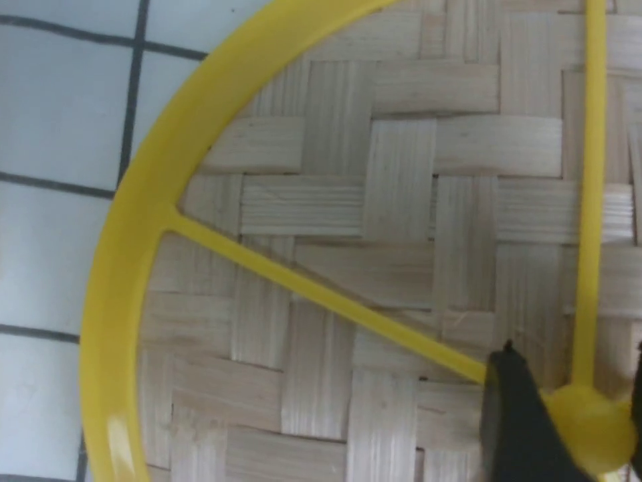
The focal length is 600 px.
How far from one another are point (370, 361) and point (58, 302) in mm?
92

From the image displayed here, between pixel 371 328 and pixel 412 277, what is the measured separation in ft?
0.052

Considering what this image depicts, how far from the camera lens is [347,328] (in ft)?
0.483

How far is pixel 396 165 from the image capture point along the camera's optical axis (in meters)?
0.148

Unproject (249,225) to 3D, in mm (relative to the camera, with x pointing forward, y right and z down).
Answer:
(152, -18, -4)

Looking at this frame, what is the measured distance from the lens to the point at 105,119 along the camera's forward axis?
0.172 metres

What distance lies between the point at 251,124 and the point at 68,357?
0.086 meters

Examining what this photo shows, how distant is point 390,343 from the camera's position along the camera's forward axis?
146 mm

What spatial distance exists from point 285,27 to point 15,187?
0.292 feet

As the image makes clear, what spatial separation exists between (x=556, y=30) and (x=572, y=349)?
7.7 cm

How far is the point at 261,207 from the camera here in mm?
152

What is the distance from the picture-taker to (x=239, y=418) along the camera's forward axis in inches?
5.89

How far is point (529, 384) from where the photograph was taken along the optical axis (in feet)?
0.330

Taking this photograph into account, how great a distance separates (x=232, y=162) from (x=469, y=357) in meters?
0.076

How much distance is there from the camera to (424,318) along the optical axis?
0.476ft

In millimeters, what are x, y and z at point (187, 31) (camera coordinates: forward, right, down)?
(171, -37, -58)

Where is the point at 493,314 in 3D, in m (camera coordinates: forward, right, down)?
(0.143, 0.041, 0.017)

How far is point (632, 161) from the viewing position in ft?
0.469
